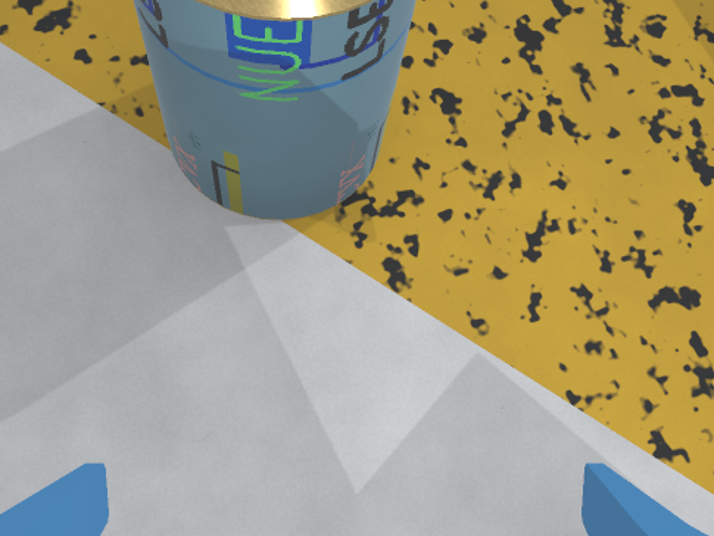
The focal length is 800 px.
[request] What is the distance between the camera and the point at (121,55), in centimetres?
[reply] ~29.0cm.
[request] Tell me the distance between the camera and the can at pixel (276,67). (in centimetres)
[reply] ~18.9cm.
[request] Is it the point at (237,489) or the point at (583,280) that's closer to the camera?
[reply] The point at (237,489).
[request] Quick one: depth of the point at (298,508), in centimetres?
[reply] ~23.8cm.
[request] Camera-to-point at (276,516) range, in centimetres?
[reply] ~23.7cm.
